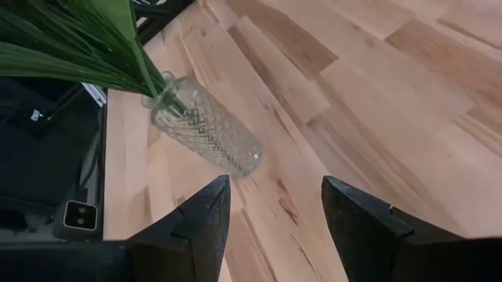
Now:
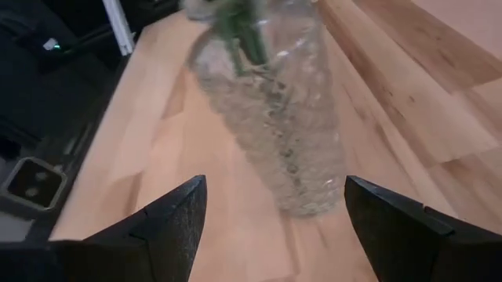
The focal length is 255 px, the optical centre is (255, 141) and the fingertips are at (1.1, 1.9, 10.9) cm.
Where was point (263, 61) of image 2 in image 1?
[185, 109]
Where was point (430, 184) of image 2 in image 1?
[301, 137]
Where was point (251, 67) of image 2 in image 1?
[181, 115]
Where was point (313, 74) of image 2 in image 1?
[211, 109]
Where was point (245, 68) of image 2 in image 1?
[181, 118]
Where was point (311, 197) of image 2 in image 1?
[240, 163]
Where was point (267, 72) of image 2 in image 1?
[189, 114]
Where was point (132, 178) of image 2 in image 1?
[142, 192]
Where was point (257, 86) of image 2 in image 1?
[188, 123]
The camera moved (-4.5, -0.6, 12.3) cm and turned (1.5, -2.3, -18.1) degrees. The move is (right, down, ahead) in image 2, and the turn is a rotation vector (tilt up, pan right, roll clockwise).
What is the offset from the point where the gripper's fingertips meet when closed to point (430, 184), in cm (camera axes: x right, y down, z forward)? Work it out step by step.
In image 1: (301, 137)
Lens distortion: small
Without the rotation = (301, 137) rotated by (-1.5, 2.3, 18.1) degrees = (309, 160)
Shift in x = 309 - 430 = -121 px
Pixels from centre = 309 - 255 = 54 px
Depth = (focal length × move right - pixels from centre × move ahead) / shift = (255 × (-4.5) - 54 × 12.3) / (-121) = (-1147.5 - 664.2) / (-121) = -1811.7 / (-121) = 15.0 cm
Right of the camera = (x - centre x) × depth / focal length = (430 - 255) × 15.0 / 255 = 10.3 cm
Down from the camera = (y - centre y) × depth / focal length = (184 - 141) × 15.0 / 255 = 2.5 cm
From the fingertips = (right, down, depth) - fingertips = (10.3, 2.5, 15.0) - (1.1, 1.9, 10.9) = (9.2, 0.6, 4.1) cm
Is that point where the fingertips would close? no
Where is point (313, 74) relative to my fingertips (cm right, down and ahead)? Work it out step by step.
In image 1: (211, 109)
Lens distortion: small
Without the rotation = (211, 109) rotated by (-1.5, 2.3, 18.1) degrees = (232, 105)
Shift in x = 232 - 313 = -81 px
Pixels from centre = 232 - 255 = -23 px
Depth = (focal length × move right - pixels from centre × move ahead) / shift = (255 × (-4.5) - (-23) × 12.3) / (-81) = (-1147.5 - (-282.9)) / (-81) = -864.6 / (-81) = 10.7 cm
Right of the camera = (x - centre x) × depth / focal length = (313 - 255) × 10.7 / 255 = 2.4 cm
Down from the camera = (y - centre y) × depth / focal length = (74 - 141) × 10.7 / 255 = -2.8 cm
From the fingertips = (right, down, depth) - fingertips = (2.4, -2.8, 10.7) - (1.1, 1.9, 10.9) = (1.3, -4.7, -0.2) cm
Is that point where the fingertips would close? no
